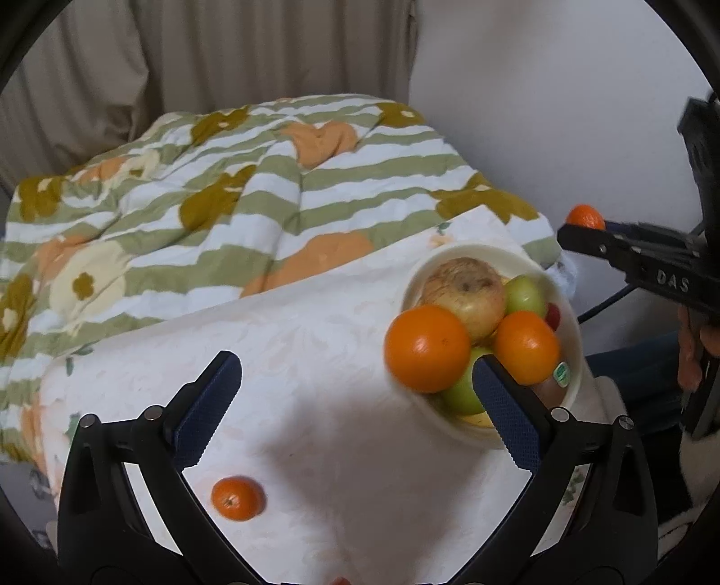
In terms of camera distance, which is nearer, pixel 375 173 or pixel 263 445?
pixel 263 445

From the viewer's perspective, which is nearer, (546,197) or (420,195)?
(420,195)

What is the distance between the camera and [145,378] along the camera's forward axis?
0.192m

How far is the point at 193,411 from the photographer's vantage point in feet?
0.219

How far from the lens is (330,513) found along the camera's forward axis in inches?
5.97

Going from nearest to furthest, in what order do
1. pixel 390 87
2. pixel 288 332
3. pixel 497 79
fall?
pixel 288 332 < pixel 497 79 < pixel 390 87

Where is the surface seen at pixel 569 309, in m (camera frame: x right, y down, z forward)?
(0.219, 0.036, 0.225)

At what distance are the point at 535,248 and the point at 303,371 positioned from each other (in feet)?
1.553

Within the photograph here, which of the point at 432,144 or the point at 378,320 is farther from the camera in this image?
the point at 432,144

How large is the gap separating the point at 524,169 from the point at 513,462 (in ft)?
2.621

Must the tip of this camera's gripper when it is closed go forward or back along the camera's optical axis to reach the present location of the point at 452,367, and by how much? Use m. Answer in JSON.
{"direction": "forward", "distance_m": 0.023}

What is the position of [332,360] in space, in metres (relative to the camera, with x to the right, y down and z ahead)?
(-0.022, 0.071, 0.225)

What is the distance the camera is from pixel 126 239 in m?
0.461

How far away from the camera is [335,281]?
0.280 metres

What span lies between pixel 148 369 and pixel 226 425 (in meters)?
0.099

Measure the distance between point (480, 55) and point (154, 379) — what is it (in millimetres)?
1094

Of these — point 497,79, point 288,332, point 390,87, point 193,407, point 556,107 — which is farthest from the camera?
point 390,87

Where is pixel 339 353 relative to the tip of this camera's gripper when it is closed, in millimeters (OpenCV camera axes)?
(-16, 31, 98)

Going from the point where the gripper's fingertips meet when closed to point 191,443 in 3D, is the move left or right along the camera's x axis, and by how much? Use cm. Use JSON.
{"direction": "left", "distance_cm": 5.1}

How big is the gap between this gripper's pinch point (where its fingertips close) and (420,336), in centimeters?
4.4

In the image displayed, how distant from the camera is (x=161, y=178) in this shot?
622 millimetres

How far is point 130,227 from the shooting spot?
1.641 ft

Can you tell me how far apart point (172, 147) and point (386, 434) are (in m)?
0.959

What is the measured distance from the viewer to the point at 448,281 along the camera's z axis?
20.4cm

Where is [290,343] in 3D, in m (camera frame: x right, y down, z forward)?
(-0.059, 0.059, 0.230)

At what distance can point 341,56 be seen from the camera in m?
0.958

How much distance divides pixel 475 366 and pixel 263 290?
15.16 inches
